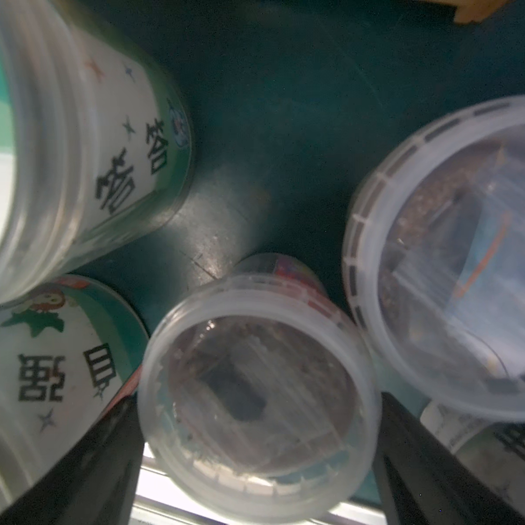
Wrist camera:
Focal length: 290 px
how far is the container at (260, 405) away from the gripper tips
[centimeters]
1.5 cm

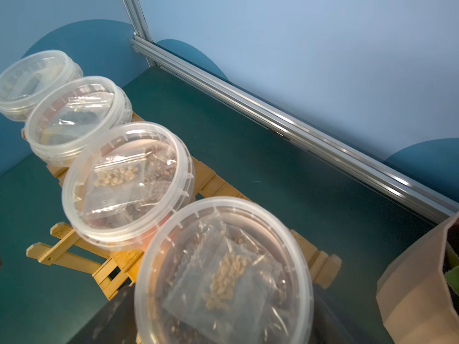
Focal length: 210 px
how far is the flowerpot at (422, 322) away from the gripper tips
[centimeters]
29.3 cm

